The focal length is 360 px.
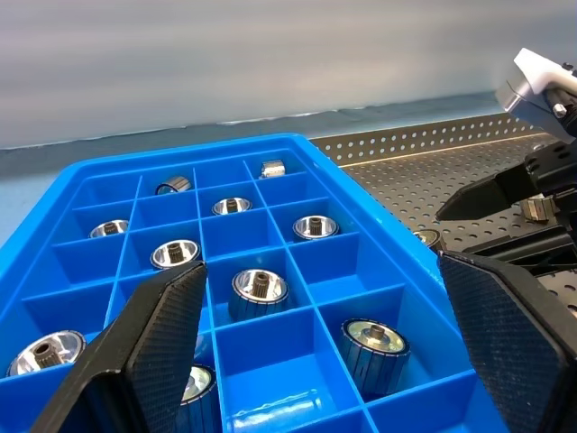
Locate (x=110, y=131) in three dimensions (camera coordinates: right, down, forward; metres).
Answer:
(-0.301, -0.148, 0.598)

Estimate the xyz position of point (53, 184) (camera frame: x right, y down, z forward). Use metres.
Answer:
(-0.188, -0.028, 0.283)

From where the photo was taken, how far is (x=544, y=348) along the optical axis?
61 millimetres

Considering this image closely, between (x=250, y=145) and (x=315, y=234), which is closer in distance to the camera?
(x=315, y=234)

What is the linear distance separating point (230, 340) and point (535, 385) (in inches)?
5.11

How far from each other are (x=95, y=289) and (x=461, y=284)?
187mm

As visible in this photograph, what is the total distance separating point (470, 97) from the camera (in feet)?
2.248

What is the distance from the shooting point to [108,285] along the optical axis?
0.200m

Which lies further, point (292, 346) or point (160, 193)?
point (160, 193)

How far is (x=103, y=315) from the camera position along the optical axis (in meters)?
0.204

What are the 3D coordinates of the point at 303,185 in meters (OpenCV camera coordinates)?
(0.013, -0.030, 0.323)

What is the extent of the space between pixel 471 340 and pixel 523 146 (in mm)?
491

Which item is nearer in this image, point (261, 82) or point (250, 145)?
point (250, 145)

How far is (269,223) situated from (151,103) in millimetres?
440

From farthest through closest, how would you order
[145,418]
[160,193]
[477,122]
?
[477,122] → [160,193] → [145,418]

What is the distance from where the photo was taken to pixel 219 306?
0.220 metres

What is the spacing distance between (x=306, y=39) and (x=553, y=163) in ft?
1.632

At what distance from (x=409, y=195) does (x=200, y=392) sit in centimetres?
29.5

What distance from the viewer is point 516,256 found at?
0.200m

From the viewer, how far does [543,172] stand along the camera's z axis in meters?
0.191

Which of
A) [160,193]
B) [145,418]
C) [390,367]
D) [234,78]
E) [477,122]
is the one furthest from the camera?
[234,78]

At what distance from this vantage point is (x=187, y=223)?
254mm

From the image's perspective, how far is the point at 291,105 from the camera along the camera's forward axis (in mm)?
642
